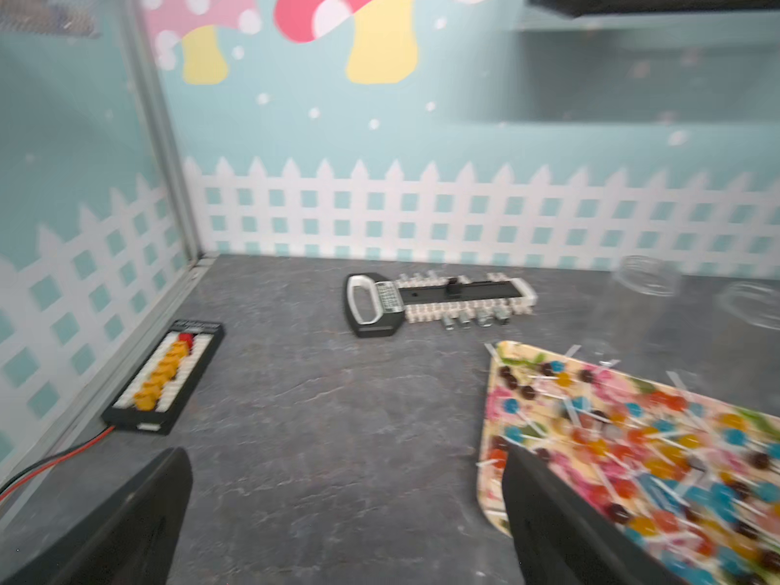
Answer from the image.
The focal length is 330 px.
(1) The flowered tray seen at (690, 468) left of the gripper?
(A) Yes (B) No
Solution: B
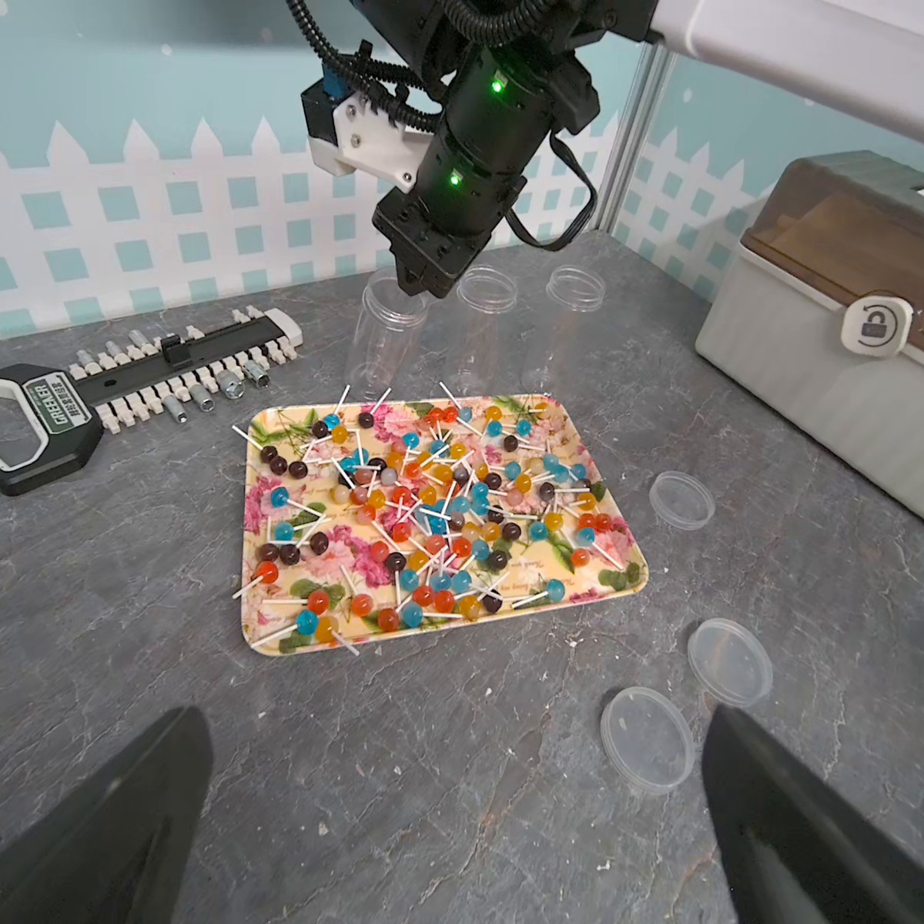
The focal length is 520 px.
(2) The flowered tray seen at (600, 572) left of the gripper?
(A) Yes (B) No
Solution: B
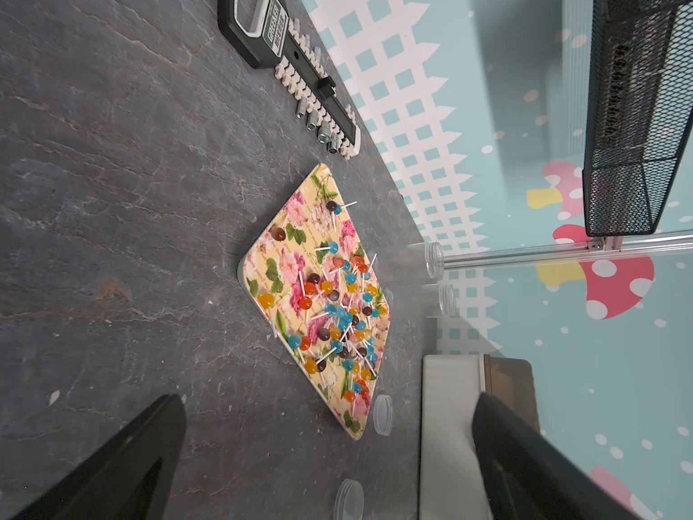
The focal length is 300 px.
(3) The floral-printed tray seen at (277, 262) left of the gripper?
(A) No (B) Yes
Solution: B
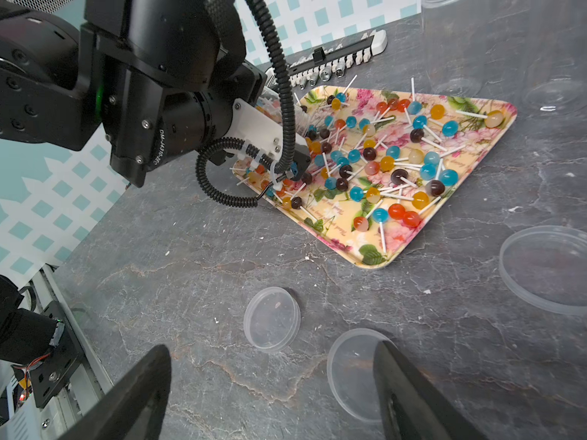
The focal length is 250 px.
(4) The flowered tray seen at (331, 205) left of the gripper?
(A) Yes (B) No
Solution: B
